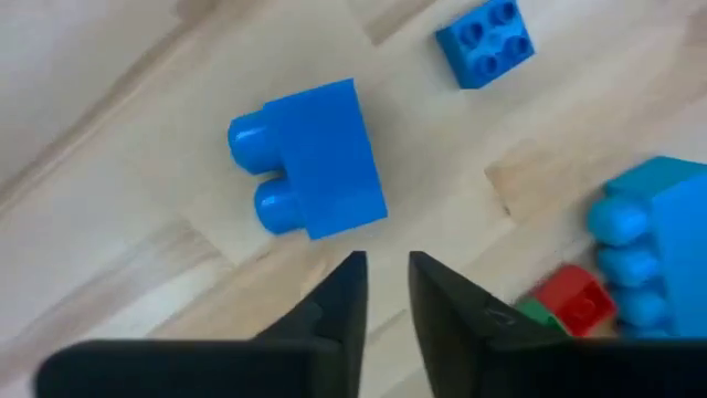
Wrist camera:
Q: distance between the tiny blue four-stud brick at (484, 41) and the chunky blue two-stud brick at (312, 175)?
About 0.096 m

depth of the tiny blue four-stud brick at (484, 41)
About 0.157 m

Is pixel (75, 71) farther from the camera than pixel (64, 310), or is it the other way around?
Pixel (64, 310)

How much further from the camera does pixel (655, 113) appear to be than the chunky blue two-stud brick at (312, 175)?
About 0.054 m

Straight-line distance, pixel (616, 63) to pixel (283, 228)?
About 0.198 m

